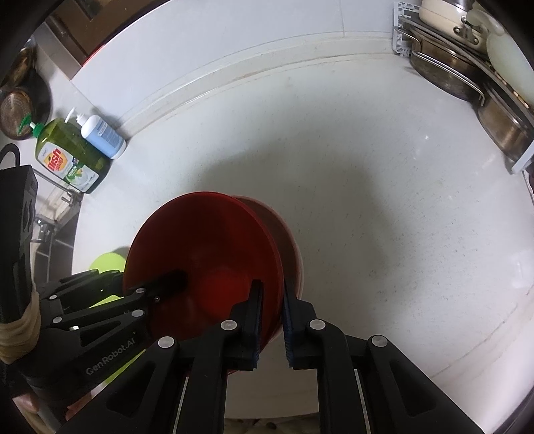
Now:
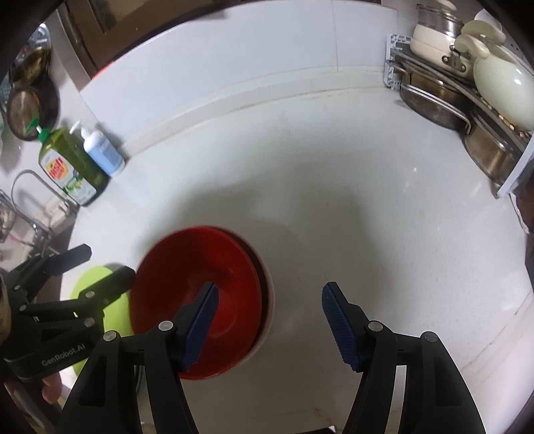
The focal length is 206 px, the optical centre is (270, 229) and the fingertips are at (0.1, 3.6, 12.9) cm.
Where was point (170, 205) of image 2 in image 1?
[177, 181]
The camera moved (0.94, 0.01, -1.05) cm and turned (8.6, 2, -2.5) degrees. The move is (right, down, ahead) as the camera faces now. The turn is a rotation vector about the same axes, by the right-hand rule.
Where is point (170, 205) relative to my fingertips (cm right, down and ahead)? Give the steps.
Match in image 1: (177, 181)
Lens distortion: small
With the camera's turn undone = (177, 181) rotated by (-8.6, -2, 2.5) degrees = (172, 208)
Shift in y = 208 - 205 = 3 px, too small to triangulate
Depth ≈ 29.5 cm
Right of the camera ≈ -15.7 cm
Down from the camera ≈ -3.7 cm
Offset = (right, down, depth) - fingertips = (-15.7, -3.7, 29.5) - (0.1, 3.6, 12.9) = (-15.8, -7.3, 16.6) cm
Between the fingers? no
